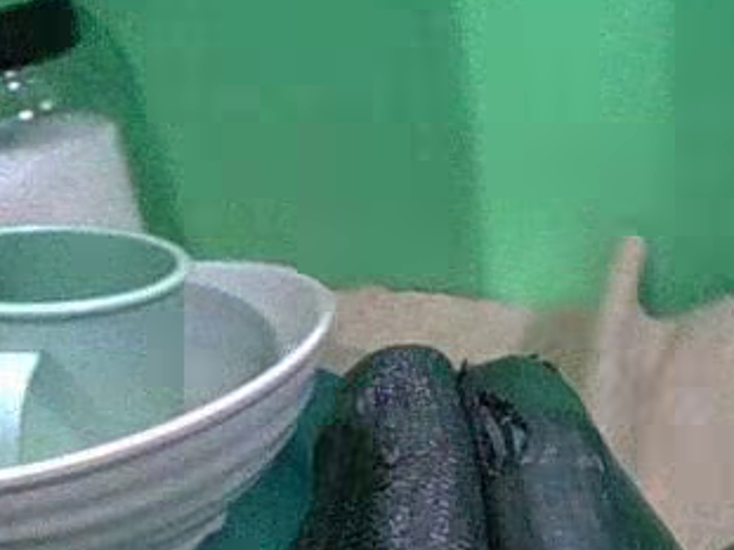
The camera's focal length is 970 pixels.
The camera sees the spot at (284, 142) at a depth of 43.8 cm.
Seen from the camera, the spot at (57, 499) lies at a depth of 22.6 cm.
Along the camera's viewing axis, the spot at (548, 201) is 39.2 cm out.
